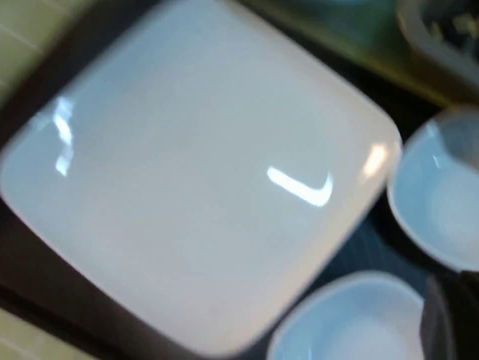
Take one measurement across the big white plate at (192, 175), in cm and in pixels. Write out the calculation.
True span ~ 24.9 cm
Edges: (99, 287), (294, 44)
Span in pixels = sqrt((294 - 99)**2 + (287 - 44)**2) = 312 px
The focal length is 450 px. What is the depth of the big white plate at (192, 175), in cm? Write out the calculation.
Distance from the camera = focal length * true span / span in pixels = 450 * 24.9 / 312 = 35.9 cm
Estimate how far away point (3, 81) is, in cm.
37.2
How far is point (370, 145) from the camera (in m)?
0.37
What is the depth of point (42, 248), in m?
0.34
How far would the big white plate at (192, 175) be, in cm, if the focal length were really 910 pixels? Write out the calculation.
Distance from the camera = focal length * true span / span in pixels = 910 * 24.9 / 312 = 72.6 cm
